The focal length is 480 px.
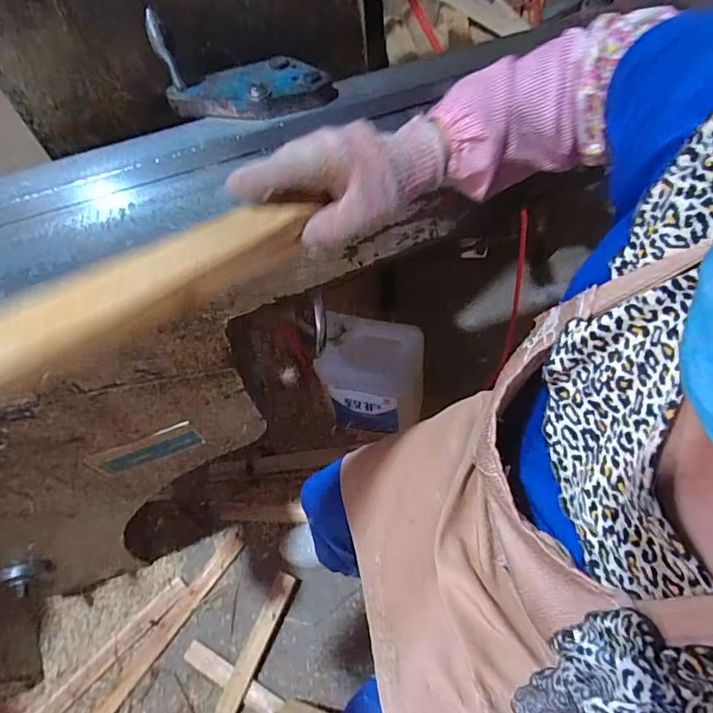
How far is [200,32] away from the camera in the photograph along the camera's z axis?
60.6cm

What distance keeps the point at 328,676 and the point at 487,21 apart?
1487 millimetres

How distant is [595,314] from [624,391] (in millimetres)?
51

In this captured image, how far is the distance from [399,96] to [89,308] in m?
0.444

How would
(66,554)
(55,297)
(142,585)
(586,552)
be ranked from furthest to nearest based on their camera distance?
(142,585) > (66,554) > (55,297) > (586,552)

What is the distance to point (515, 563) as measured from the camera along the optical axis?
326 millimetres

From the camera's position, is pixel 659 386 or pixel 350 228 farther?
pixel 350 228

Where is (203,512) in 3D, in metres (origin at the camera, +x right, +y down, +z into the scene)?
(-0.367, 0.376, 1.152)

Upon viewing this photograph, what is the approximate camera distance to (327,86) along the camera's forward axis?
0.563 meters

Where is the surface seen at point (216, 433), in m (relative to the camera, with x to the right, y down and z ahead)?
(-0.216, 0.120, 0.746)

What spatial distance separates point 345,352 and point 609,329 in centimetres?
76.9

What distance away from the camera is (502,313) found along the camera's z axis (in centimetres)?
137.0

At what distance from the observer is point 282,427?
1233 millimetres

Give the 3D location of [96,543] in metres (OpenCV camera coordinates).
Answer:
(-0.486, 0.352, 0.904)

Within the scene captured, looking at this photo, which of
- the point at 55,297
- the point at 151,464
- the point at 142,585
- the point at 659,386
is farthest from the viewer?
the point at 142,585

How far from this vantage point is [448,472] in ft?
2.036

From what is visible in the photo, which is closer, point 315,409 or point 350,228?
point 350,228

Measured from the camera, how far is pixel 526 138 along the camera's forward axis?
1.312 feet

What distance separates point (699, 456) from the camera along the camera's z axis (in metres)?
0.206

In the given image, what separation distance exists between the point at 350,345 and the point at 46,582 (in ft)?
2.427

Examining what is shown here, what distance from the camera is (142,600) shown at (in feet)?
3.468

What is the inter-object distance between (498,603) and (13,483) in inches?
26.34

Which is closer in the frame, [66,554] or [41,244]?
[41,244]
